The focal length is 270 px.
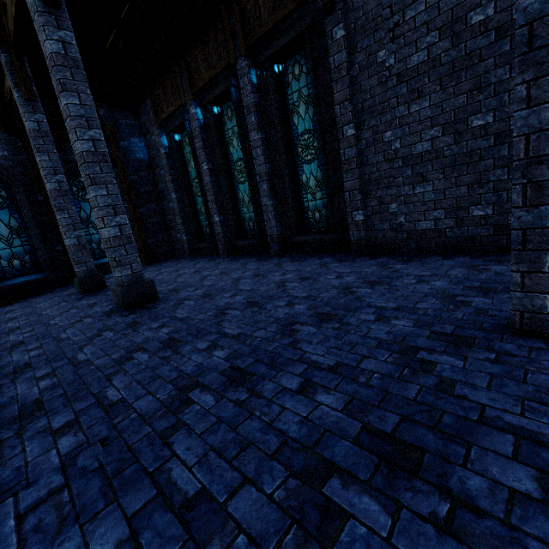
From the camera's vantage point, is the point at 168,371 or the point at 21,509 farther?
the point at 168,371

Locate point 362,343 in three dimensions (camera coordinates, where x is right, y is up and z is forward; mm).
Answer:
(918, -721, 2865)

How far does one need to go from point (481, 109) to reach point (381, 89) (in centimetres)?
192

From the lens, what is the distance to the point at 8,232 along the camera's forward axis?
33.7ft

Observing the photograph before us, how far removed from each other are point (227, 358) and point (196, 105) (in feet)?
33.2

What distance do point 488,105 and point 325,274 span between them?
3.99 m

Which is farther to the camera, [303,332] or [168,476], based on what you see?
[303,332]

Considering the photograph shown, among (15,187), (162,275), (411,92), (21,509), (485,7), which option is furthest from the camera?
(15,187)

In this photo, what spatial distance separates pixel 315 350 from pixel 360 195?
4825mm

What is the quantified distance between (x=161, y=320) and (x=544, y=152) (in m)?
5.13

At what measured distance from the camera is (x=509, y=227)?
16.1ft

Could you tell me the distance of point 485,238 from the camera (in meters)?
5.18

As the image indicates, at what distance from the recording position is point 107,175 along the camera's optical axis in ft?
17.8

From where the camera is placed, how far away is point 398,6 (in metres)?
5.09

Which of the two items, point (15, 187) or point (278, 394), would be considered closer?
point (278, 394)

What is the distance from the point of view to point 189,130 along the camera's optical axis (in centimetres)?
1080

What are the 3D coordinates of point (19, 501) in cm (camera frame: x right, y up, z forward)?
(-164, -146, 176)

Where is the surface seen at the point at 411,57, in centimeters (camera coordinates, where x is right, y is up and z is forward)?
(258, 409, 517)

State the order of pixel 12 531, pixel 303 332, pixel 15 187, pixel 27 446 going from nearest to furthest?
1. pixel 12 531
2. pixel 27 446
3. pixel 303 332
4. pixel 15 187

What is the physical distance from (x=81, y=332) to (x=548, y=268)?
6.38 metres

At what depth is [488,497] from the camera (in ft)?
4.31

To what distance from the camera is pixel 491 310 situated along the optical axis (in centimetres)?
307

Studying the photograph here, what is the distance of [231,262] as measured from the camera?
31.0 ft
